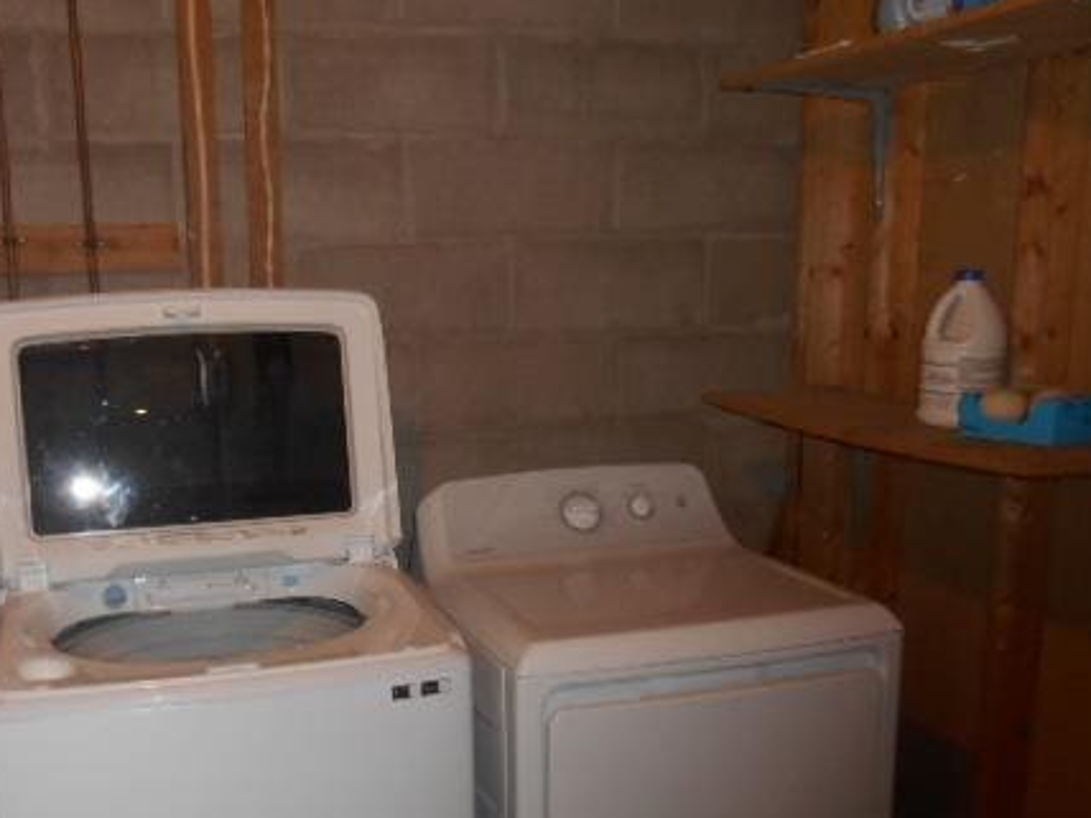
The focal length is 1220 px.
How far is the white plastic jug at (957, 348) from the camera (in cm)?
183.3
